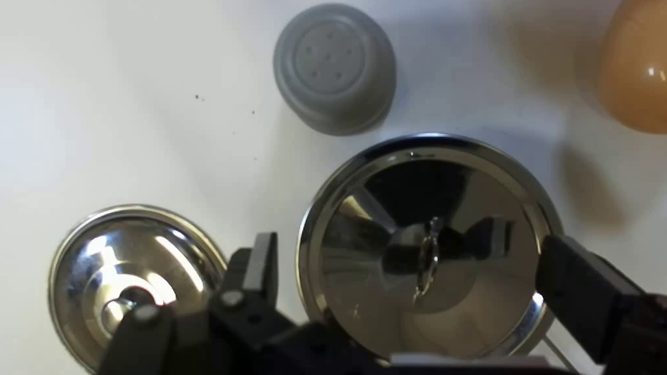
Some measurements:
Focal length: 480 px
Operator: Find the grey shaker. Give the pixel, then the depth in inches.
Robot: [332, 67], 5.1 inches
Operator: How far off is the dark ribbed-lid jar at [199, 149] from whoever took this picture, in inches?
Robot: No dark ribbed-lid jar in this image
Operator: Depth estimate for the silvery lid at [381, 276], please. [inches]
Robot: ~7.3 inches
